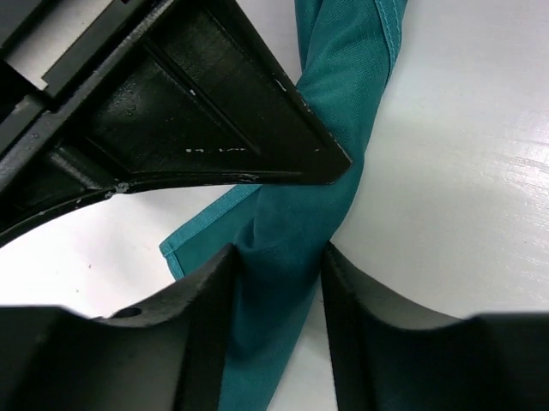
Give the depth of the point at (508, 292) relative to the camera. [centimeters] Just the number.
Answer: 12
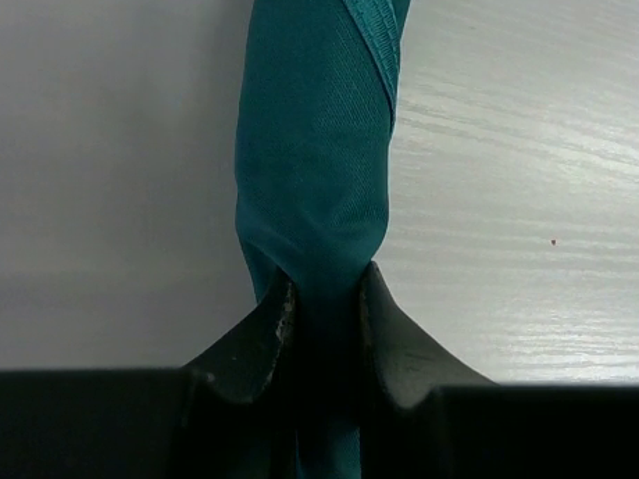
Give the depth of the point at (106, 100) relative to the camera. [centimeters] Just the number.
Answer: 14
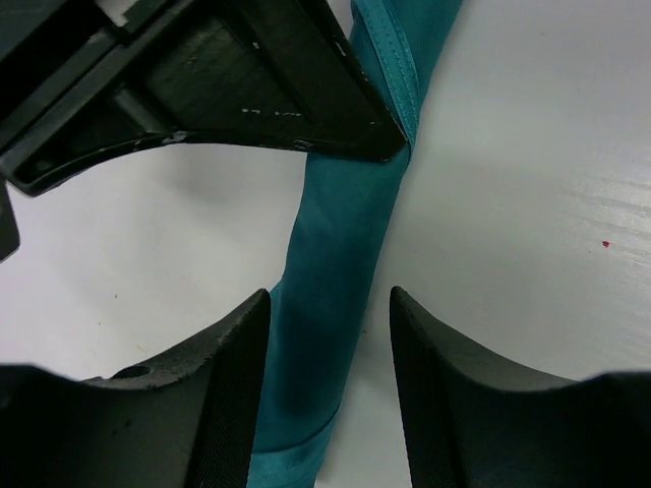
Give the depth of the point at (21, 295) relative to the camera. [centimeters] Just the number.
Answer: 37
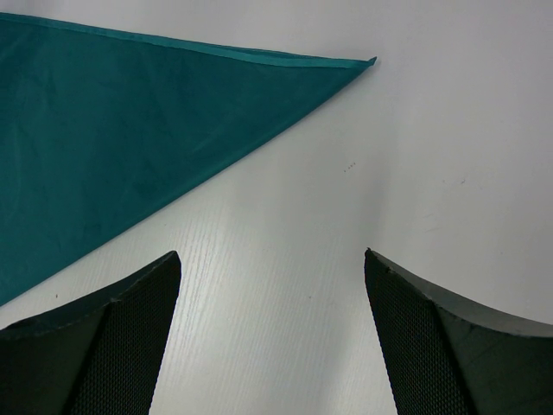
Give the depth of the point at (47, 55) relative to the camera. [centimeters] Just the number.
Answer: 40
